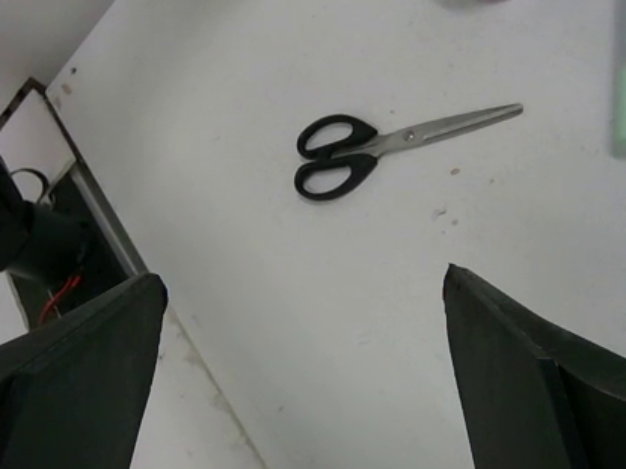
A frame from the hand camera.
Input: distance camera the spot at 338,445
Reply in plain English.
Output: Maybe 33.7 cm.
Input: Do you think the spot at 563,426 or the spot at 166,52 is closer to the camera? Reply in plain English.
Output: I'd say the spot at 563,426.
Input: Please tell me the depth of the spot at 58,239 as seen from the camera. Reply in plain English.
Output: I'd estimate 50.4 cm.
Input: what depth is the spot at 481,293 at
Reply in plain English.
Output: Approximately 12.1 cm.
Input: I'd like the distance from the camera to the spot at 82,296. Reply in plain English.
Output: 51.4 cm, roughly.
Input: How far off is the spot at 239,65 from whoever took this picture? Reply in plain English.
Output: About 51.4 cm.
